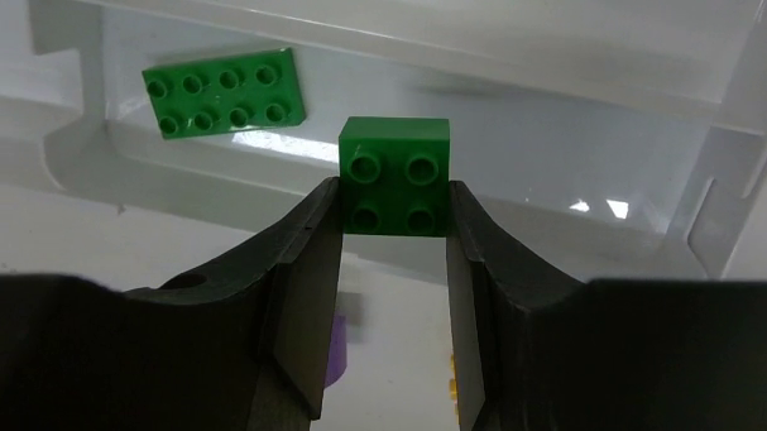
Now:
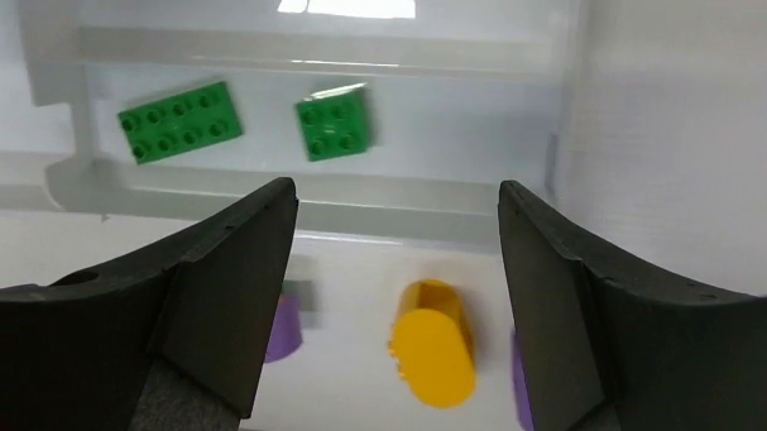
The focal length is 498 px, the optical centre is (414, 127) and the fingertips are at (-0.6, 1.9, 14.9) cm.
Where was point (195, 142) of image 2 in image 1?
[244, 123]
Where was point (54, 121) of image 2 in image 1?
[56, 67]
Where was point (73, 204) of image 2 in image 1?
[78, 185]
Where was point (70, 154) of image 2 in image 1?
[75, 116]
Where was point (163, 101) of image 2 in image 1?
[207, 65]
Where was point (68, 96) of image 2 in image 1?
[78, 41]
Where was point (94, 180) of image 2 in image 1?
[105, 153]
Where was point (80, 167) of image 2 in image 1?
[87, 133]
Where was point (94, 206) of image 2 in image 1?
[105, 191]
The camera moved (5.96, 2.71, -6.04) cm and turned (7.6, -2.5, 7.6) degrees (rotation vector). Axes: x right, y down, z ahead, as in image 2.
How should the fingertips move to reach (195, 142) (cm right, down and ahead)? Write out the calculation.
In image 1: (244, 123)
Lens distortion: small
Without the rotation = (244, 123) rotated by (-7.6, 2.5, -7.6) degrees = (272, 210)
Parallax in x = 272 - 195 = 77 px
Pixels from centre = 272 - 414 = -142 px
Depth = (focal length * move right - pixels from centre * move ahead) / parallax = (498 * 5.96 - (-142) * (-6.04)) / 77 = (2968.08 - 857.68) / 77 = 2110.4 / 77 = 27.4 cm
Right of the camera ~ -12.2 cm
Down from the camera ~ 0.8 cm
From the fingertips = (right, down, depth) - fingertips = (-12.2, 0.8, 27.4) - (-0.6, 1.9, 14.9) = (-11.6, -1.1, 12.5) cm
Would closing now pinch that exact spot? no
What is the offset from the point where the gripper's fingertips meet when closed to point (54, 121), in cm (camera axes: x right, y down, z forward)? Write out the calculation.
In image 1: (56, 67)
Lens distortion: small
Without the rotation = (56, 67) rotated by (-7.6, 2.5, -7.6) degrees = (88, 179)
Parallax in y = 179 - 121 = 58 px
Pixels from centre = 179 - 127 = 52 px
Depth = (focal length * move down - pixels from centre * move ahead) / parallax = (498 * 2.71 - 52 * (-6.04)) / 58 = (1349.58 - (-314.08)) / 58 = 1663.66 / 58 = 28.7 cm
Right of the camera ~ -21.1 cm
Down from the camera ~ -0.3 cm
From the fingertips = (right, down, depth) - fingertips = (-21.1, -0.3, 28.7) - (-0.6, 1.9, 14.9) = (-20.5, -2.2, 13.8) cm
Would closing now pinch that exact spot? no
